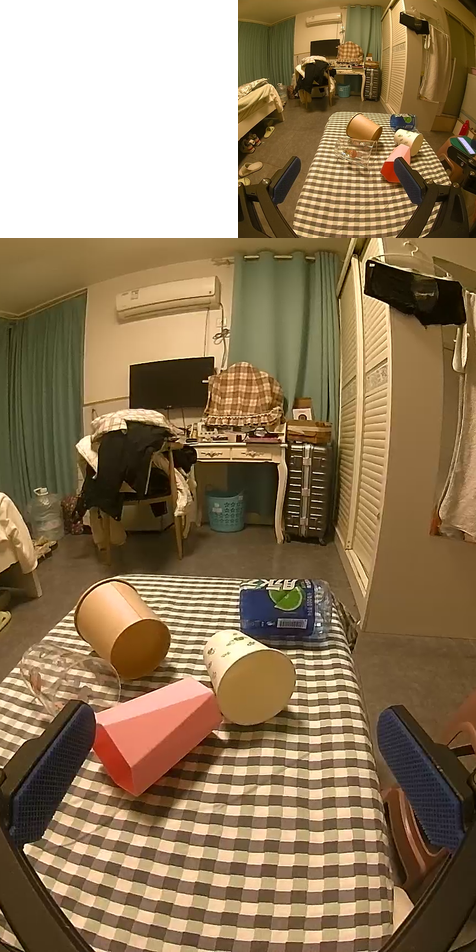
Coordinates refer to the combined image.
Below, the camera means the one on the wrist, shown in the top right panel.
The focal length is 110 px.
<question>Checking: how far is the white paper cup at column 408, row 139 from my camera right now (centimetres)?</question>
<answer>29.5 cm</answer>
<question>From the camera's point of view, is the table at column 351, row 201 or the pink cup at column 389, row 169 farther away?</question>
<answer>the pink cup</answer>
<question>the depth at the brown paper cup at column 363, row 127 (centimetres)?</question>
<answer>32.6 cm</answer>
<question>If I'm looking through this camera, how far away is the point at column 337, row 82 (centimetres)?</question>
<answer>260.1 cm</answer>
